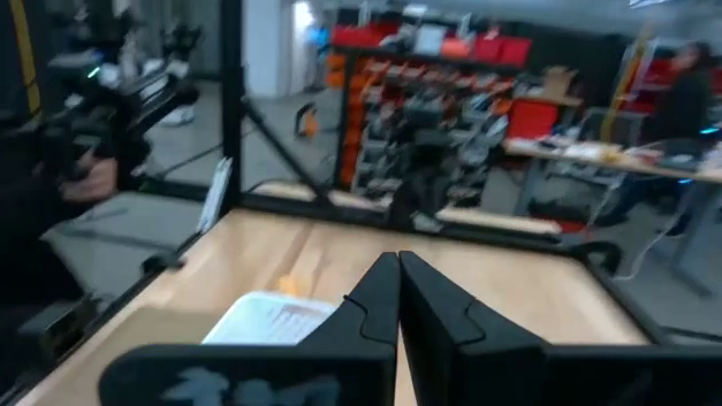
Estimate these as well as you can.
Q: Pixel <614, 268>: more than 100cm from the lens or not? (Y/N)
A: N.
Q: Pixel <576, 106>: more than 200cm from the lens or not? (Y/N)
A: Y.
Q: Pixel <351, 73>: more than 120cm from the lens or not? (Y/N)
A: Y.
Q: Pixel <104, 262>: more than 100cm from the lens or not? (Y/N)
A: Y.
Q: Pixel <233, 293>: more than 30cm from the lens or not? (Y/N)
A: Y.
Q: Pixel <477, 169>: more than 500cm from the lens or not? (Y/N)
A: N.
